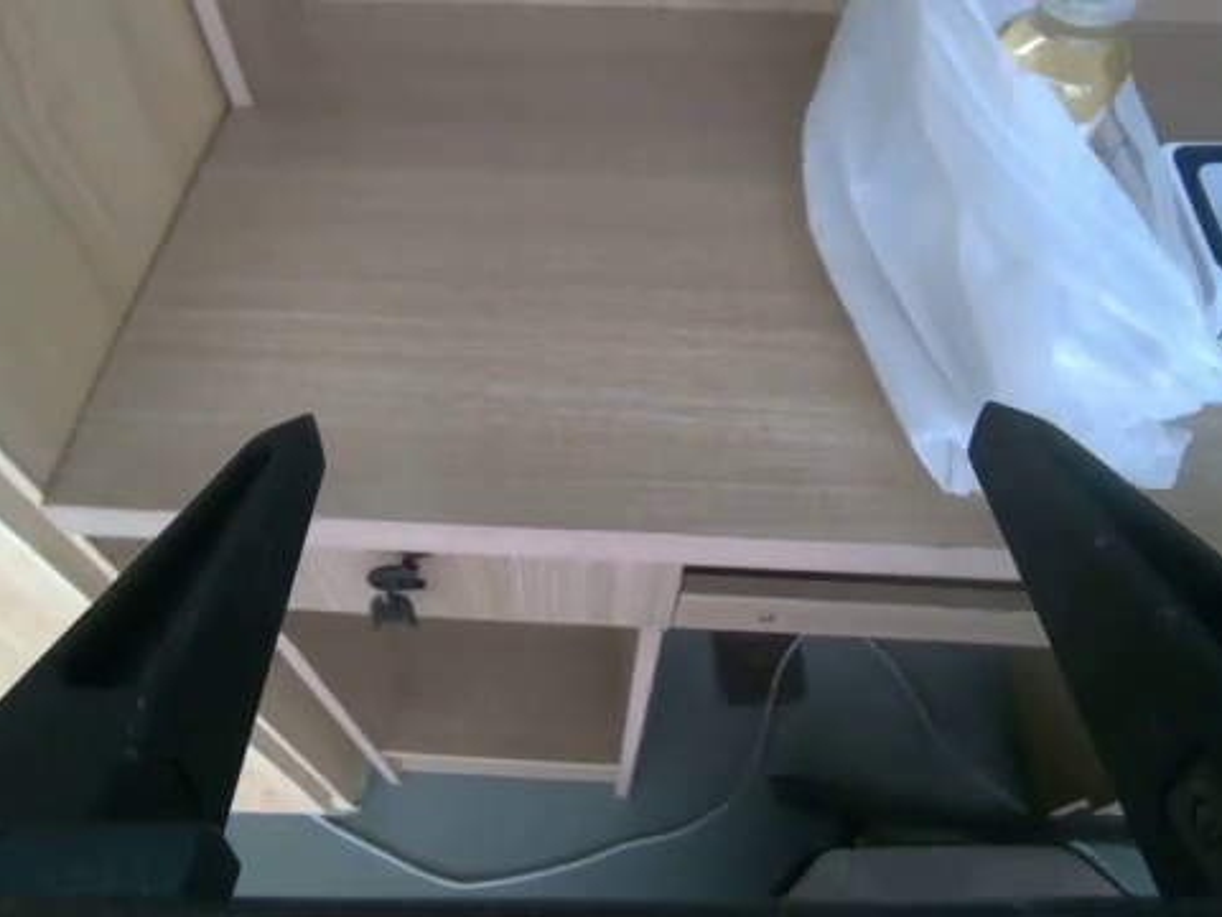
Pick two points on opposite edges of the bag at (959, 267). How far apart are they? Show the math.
Real size ~ 12.8 cm
Edge pixels: (852, 319), (1123, 190)
Size in pixels = sqrt((1123 - 852)**2 + (319 - 190)**2) = 300 px
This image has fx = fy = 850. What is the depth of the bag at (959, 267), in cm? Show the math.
Depth = focal length * real size / size in pixels = 850 * 12.8 / 300 = 36.3 cm
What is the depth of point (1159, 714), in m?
0.087
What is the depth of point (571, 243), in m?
0.485
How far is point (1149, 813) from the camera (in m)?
0.089
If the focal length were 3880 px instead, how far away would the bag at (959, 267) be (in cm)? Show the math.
Depth = focal length * real size / size in pixels = 3880 * 12.8 / 300 = 165.5 cm
